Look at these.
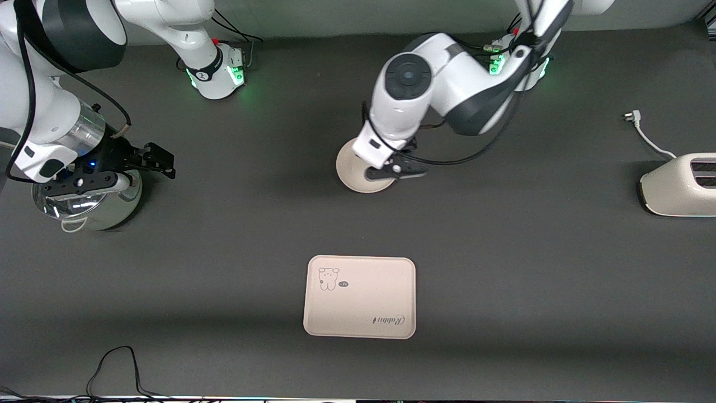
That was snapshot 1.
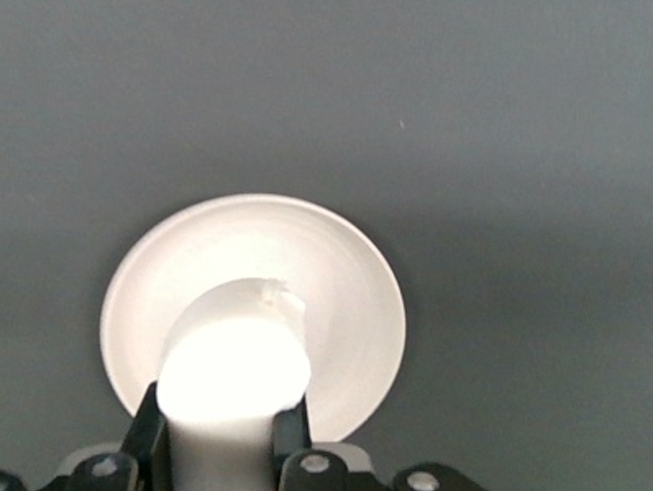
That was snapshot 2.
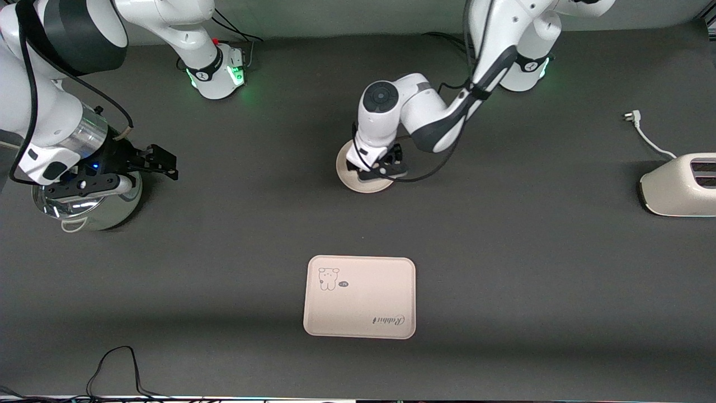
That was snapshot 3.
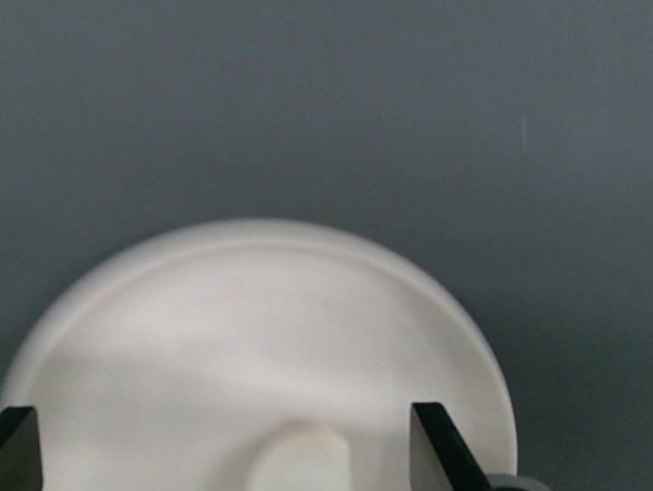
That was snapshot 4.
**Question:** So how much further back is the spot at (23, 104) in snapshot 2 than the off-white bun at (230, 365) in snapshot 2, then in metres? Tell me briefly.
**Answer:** About 0.220 m.

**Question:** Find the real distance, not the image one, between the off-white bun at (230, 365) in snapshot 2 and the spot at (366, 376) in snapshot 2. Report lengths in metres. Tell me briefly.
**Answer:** The distance is about 0.318 m.

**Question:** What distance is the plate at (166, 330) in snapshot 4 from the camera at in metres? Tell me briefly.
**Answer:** Its depth is about 0.251 m.

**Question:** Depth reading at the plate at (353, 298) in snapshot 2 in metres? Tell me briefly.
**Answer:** 0.438 m or so.

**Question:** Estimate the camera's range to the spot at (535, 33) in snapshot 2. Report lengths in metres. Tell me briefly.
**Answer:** I'd estimate 0.402 m.

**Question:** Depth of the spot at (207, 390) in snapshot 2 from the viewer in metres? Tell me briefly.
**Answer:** Looks like 0.145 m.

